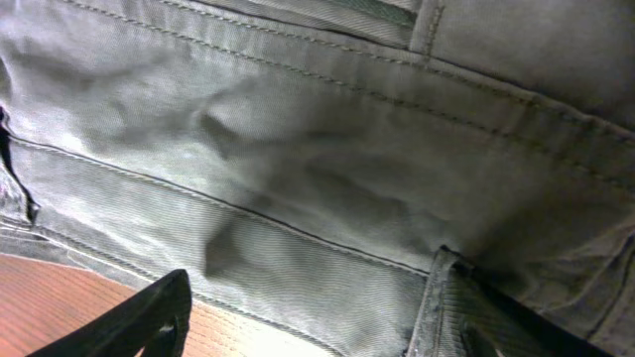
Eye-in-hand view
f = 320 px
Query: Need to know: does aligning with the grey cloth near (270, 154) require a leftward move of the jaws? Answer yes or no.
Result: yes
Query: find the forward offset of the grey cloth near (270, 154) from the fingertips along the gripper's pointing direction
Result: 3.3 centimeters
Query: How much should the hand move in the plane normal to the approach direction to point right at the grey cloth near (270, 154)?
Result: left by 1.5 centimeters; up by 3.2 centimeters
